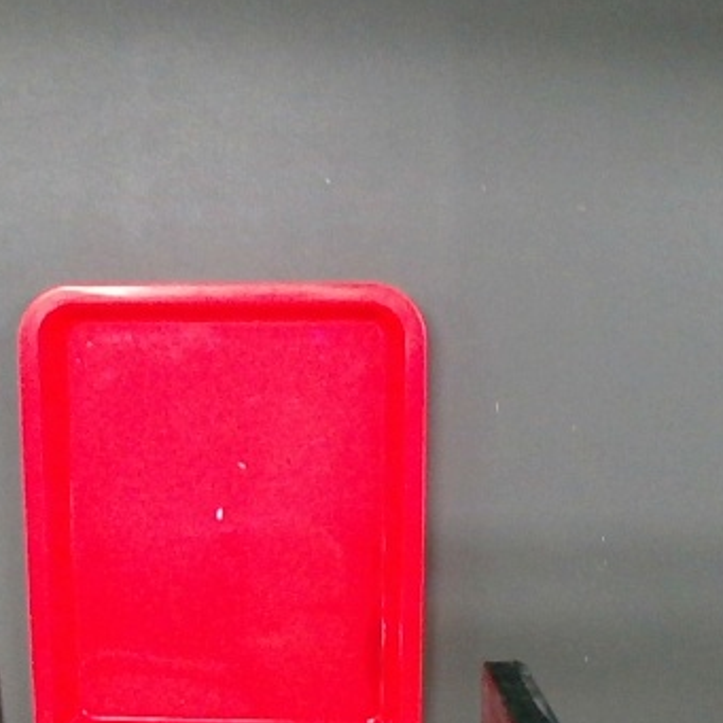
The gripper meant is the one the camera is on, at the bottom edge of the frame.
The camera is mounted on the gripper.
What's the approach distance from the fingertips to the red tray at (221, 435)? Approximately 39.9 cm.
Looking at the wrist camera feed, what's the up/down separation between the red tray at (221, 435) and the gripper's pointing line? That's 0.8 cm up, gripper frame.
From the wrist camera, does the red tray at (221, 435) show up left or right of the gripper? Left, no doubt.
